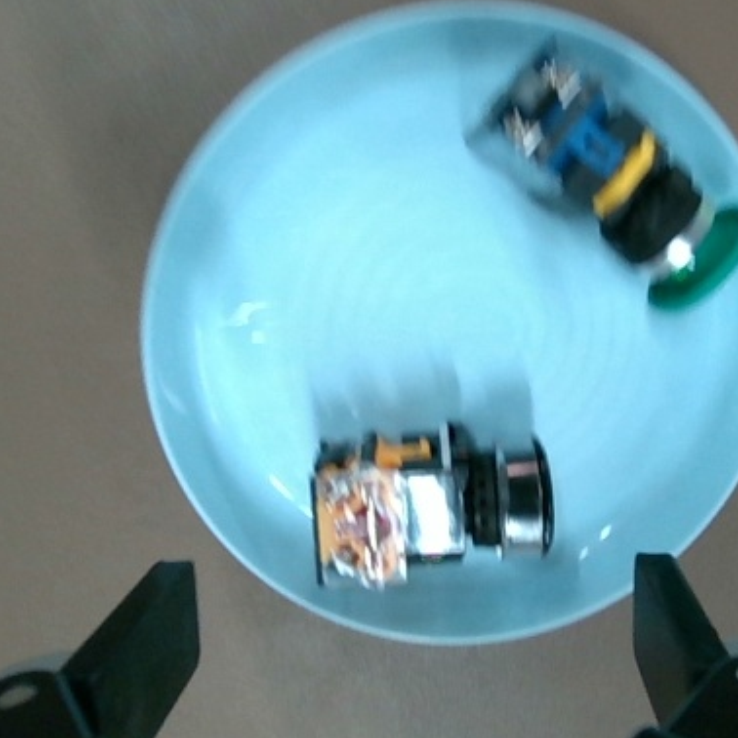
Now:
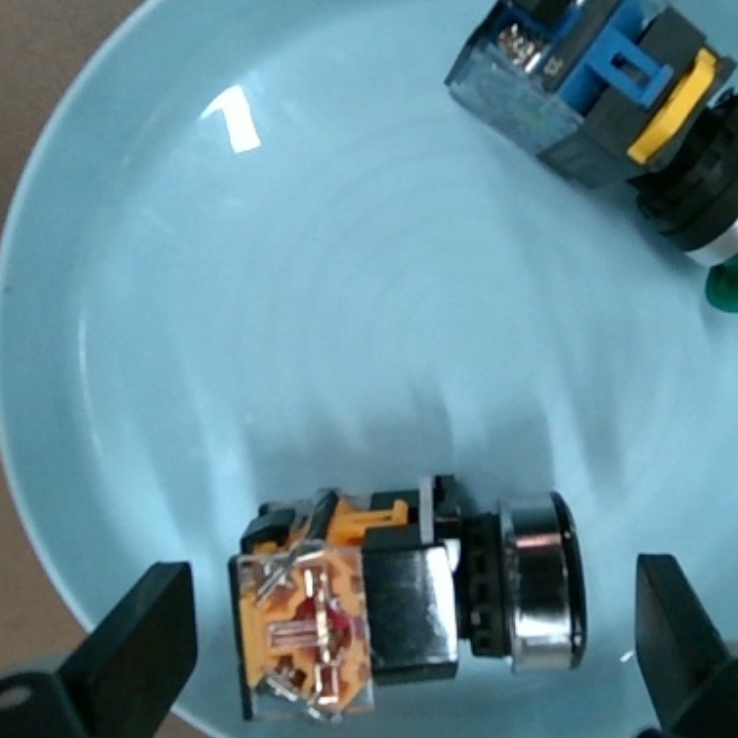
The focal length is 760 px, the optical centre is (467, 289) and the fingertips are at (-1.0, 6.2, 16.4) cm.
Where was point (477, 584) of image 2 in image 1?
[479, 497]
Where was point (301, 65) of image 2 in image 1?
[361, 125]
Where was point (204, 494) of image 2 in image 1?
[280, 432]
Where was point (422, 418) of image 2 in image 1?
[439, 380]
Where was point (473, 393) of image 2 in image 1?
[477, 363]
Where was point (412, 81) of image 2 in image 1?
[442, 135]
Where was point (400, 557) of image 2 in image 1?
[426, 480]
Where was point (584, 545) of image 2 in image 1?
[554, 474]
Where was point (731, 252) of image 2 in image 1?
[663, 277]
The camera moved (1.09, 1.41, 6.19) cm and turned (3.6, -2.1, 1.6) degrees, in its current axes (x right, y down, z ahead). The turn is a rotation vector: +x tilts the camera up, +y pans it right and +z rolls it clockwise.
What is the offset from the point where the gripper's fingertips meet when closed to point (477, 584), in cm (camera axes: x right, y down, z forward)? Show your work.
Same point in image 1: (479, 497)
Lens distortion: small
With the camera's turn undone = (479, 497) rotated by (-3.6, 2.1, -1.6) degrees = (514, 549)
Parallax in x = 514 - 477 = 37 px
Pixels from centre = 514 - 467 = 47 px
Depth = (focal length * move right - pixels from centre * move ahead) / parallax = (760 * 1.09 - 47 * 6.19) / 37 = (828.4 - 290.93) / 37 = 537.47 / 37 = 14.5 cm
Right of the camera = (x - centre x) * depth / focal length = (477 - 467) * 14.5 / 760 = 0.2 cm
Down from the camera = (y - centre y) * depth / focal length = (584 - 289) * 14.5 / 760 = 5.6 cm
Offset = (right, down, depth) - fingertips = (0.2, 5.6, 14.5) - (-1.0, 6.2, 16.4) = (1.2, -0.6, -1.9) cm
Between the fingers? yes
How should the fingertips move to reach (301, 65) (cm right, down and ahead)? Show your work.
Same point in image 1: (361, 125)
Lens distortion: small
With the camera's turn undone = (361, 125) rotated by (-3.6, 2.1, -1.6) degrees = (387, 178)
Parallax in y = 178 - 65 = 113 px
Pixels from centre = 178 - 289 = -111 px
Depth = (focal length * move down - pixels from centre * move ahead) / parallax = (760 * 1.41 - (-111) * 6.19) / 113 = (1071.6 - (-687.09)) / 113 = 1758.69 / 113 = 15.6 cm
Right of the camera = (x - centre x) * depth / focal length = (301 - 467) * 15.6 / 760 = -3.4 cm
Down from the camera = (y - centre y) * depth / focal length = (65 - 289) * 15.6 / 760 = -4.6 cm
Offset = (right, down, depth) - fingertips = (-3.4, -4.6, 15.6) - (-1.0, 6.2, 16.4) = (-2.4, -10.8, -0.8) cm
Between the fingers? no
